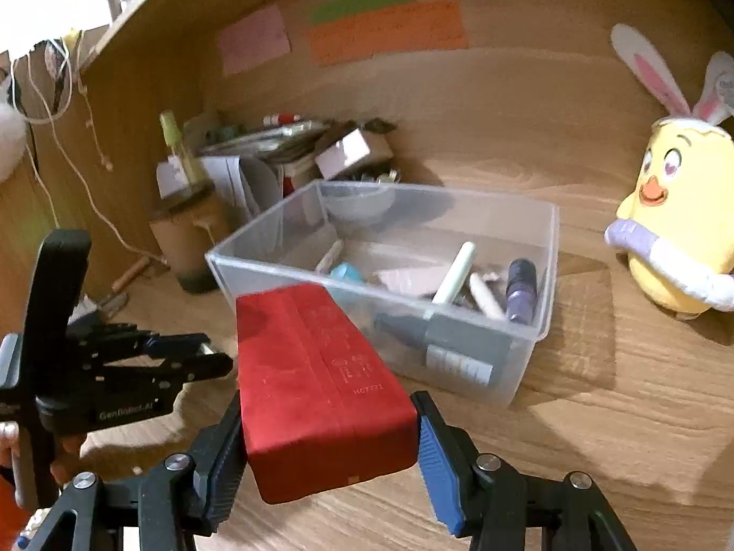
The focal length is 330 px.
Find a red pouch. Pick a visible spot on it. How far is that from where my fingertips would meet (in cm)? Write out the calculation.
Where the fingertips would meet: at (332, 408), depth ≈ 12.9 cm
Red pouch: at (328, 419), depth ≈ 9.8 cm
Forward = object depth - fingertip depth = 9.8 - 12.9 = -3.1 cm
Right of the fingertips ≈ -0.1 cm
Down from the fingertips ≈ -0.5 cm
Straight-line distance = √(forward² + right² + down²) = √((-3.1)² + (-0.1)² + (-0.5)²) = 3.1 cm
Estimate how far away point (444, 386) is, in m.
0.20
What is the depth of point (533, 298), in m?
0.20
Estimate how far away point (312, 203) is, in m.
0.35
